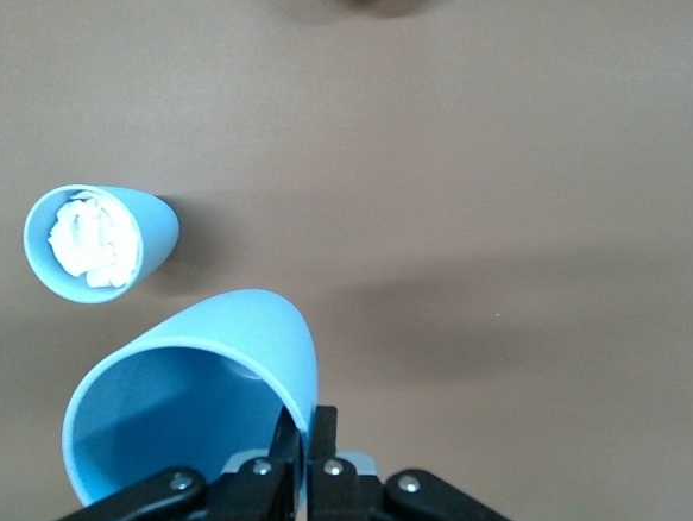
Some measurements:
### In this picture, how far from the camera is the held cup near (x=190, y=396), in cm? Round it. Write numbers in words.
Twenty-one centimetres

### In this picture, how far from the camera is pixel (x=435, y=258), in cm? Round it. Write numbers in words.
Forty-one centimetres

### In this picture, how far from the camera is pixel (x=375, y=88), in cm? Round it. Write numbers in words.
Thirty-eight centimetres

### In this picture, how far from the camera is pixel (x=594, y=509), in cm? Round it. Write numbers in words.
Forty-six centimetres

